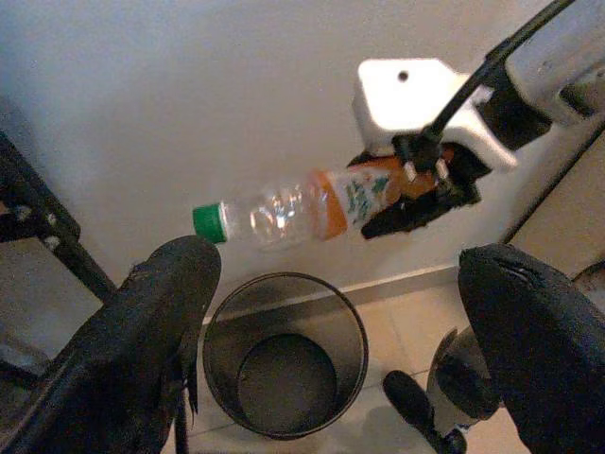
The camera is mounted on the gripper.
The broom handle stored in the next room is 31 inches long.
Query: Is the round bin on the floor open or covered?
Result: Open
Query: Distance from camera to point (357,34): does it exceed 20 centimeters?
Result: yes
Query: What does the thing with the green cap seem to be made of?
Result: Clear plastic
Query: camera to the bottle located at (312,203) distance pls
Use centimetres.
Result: 25.6
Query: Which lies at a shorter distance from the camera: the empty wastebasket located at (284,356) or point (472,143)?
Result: point (472,143)
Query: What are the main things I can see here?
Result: Bottle, dark bin, white robotic gripper, wall, tiled floor
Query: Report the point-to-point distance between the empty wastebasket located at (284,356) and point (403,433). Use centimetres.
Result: 29.8
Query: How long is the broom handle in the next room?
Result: 31 inches
